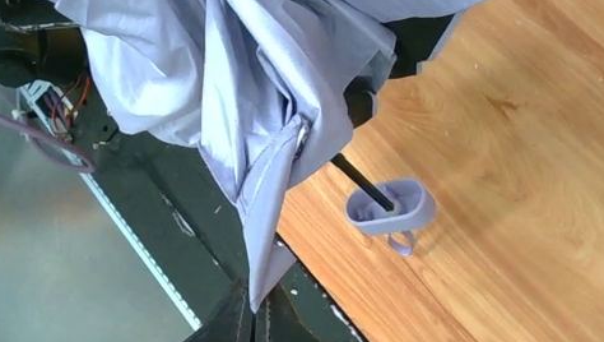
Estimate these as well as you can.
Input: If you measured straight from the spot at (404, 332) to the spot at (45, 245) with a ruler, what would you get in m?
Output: 0.407
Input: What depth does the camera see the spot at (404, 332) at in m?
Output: 0.446
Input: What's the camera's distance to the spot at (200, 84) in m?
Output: 0.208
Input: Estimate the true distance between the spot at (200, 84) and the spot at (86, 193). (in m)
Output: 0.416
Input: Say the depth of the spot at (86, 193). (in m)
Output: 0.572
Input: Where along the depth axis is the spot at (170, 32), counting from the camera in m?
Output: 0.188
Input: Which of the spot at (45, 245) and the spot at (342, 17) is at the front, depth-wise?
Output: spot at (342, 17)
